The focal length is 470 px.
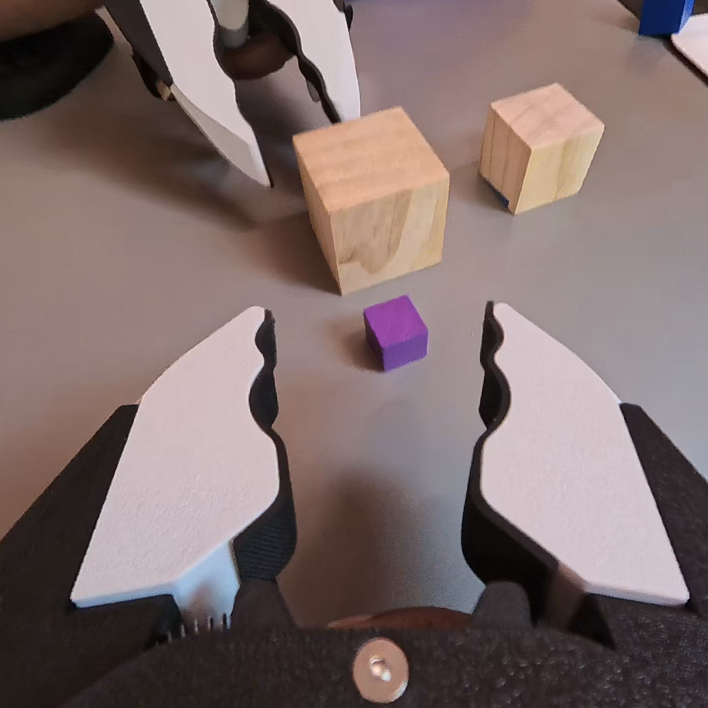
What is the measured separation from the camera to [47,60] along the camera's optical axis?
12.45 inches

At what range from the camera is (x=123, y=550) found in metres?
0.068

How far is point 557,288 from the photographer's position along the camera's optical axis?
21.1cm

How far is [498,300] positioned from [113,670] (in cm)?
19.0

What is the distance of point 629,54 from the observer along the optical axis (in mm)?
296

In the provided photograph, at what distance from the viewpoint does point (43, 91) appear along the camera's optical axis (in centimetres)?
31.2

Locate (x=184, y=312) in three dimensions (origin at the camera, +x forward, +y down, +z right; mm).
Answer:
(223, -20, -77)

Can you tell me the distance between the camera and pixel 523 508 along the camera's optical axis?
70 mm

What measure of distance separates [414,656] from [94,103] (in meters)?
0.374

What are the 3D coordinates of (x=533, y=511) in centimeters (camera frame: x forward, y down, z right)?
(7.0, 2.3, 2.7)

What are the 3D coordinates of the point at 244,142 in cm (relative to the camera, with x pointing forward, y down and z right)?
(20.8, -9.3, -4.7)

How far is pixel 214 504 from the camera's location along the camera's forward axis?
0.074 metres

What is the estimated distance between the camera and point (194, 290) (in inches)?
9.03

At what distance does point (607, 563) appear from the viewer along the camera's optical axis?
6.3 cm
